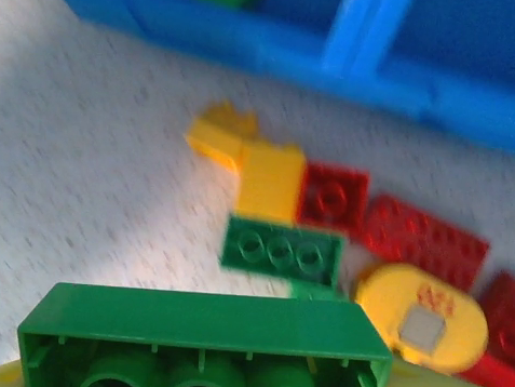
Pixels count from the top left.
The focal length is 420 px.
The breadth of the yellow brick located at (273, 169) is about 30 millimeters.
Seen from the camera, the yellow brick located at (273, 169) lies at a depth of 223 millimeters.
